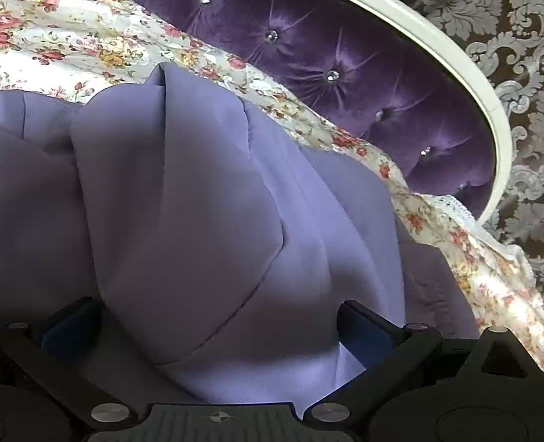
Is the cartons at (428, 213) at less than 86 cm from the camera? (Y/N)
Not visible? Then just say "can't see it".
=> can't see it
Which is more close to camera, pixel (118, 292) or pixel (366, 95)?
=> Pixel (118, 292)
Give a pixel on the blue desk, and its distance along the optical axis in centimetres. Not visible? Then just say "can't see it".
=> can't see it
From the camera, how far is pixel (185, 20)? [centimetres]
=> 40.1 cm
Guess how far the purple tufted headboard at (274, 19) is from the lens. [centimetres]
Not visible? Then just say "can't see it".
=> 40.0 cm
